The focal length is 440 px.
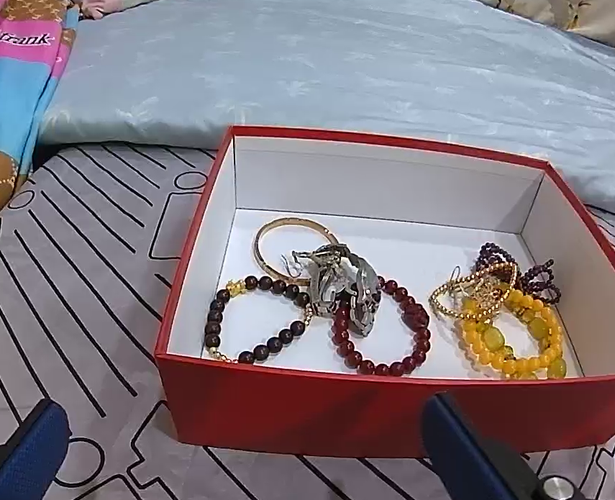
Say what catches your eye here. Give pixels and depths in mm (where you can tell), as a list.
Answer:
- dark bead bracelet [241, 325]
- purple bead string [536, 275]
- silver watch [345, 289]: 238 mm
- gold bangle [277, 228]
- red bead bracelet [385, 336]
- gold chain [471, 300]

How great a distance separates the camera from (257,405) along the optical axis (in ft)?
0.486

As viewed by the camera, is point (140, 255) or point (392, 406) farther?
point (140, 255)

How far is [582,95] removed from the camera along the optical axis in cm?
57.8

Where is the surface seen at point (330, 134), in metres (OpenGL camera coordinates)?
(0.016, 0.074, -0.278)

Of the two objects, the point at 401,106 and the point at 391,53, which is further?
the point at 391,53

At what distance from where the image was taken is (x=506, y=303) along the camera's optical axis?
0.830 ft

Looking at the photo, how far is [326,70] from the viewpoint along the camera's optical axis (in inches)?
18.07

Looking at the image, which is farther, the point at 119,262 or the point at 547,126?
the point at 547,126

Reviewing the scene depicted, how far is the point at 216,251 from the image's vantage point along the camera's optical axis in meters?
0.244

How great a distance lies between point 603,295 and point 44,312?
0.322 meters

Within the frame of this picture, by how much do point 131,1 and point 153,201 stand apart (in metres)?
0.652

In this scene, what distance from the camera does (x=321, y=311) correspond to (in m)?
0.238

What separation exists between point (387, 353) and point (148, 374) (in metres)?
0.122

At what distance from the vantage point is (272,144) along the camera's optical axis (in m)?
0.280

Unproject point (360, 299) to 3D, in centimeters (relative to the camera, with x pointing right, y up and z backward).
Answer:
(2.9, -2.6, -23.3)

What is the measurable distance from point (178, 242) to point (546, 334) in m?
0.236

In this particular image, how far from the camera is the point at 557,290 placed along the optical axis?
0.836 feet
